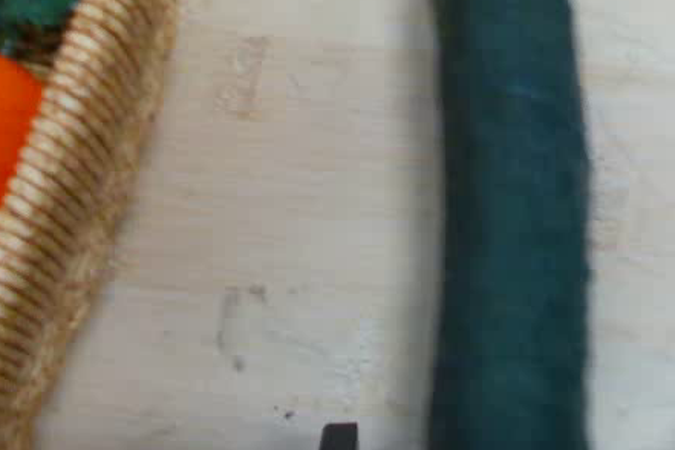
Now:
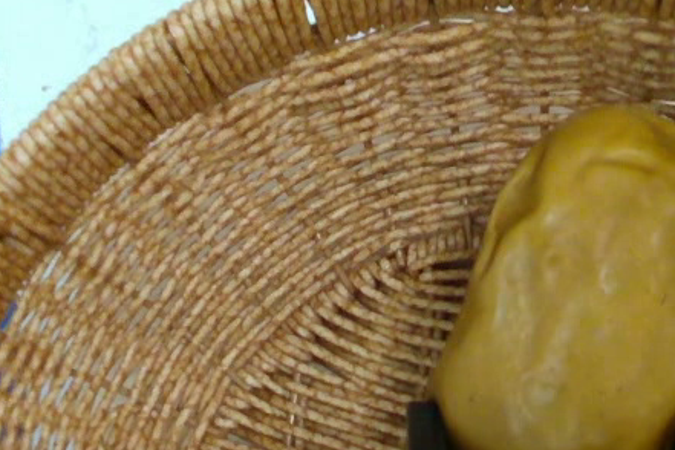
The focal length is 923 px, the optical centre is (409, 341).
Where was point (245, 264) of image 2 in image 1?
out of view
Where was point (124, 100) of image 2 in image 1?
out of view
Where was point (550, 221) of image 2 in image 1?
out of view
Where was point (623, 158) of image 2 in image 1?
out of view
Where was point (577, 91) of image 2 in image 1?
out of view
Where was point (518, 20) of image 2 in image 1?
out of view
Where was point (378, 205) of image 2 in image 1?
out of view
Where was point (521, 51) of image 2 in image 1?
out of view
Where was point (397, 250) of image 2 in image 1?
out of view
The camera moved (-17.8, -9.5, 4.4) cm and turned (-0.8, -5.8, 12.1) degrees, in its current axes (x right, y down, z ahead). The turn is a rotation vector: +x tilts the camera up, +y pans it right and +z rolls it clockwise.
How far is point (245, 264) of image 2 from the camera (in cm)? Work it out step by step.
Match in image 1: out of view, so can't triangulate
Depth ≈ 24.5 cm
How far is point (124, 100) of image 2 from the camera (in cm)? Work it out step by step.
Match in image 1: out of view, so can't triangulate
Depth ≈ 19.7 cm
